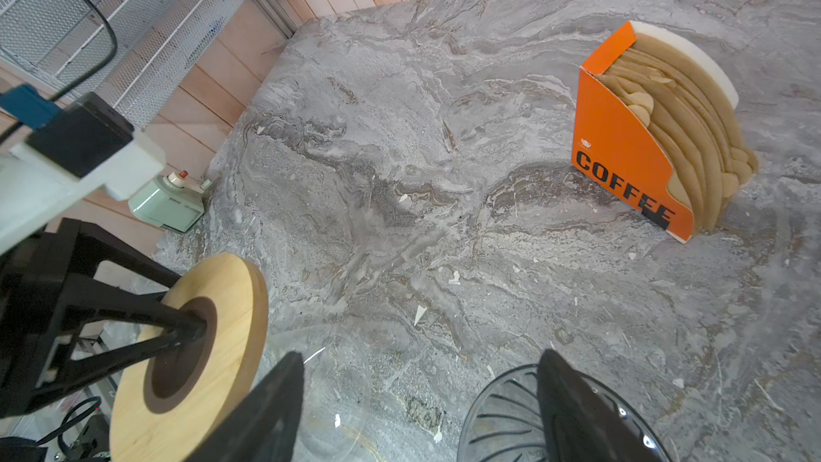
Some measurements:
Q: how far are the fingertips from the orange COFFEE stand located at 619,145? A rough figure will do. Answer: Roughly 23 cm.
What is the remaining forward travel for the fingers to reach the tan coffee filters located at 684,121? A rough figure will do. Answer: About 15 cm.
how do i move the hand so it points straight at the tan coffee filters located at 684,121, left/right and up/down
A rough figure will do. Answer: It needs 19 cm right and 3 cm up.
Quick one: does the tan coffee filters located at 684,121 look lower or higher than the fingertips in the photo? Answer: In the photo, the tan coffee filters located at 684,121 appears higher than the fingertips.
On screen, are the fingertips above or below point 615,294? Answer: In the shot, the fingertips are below point 615,294.
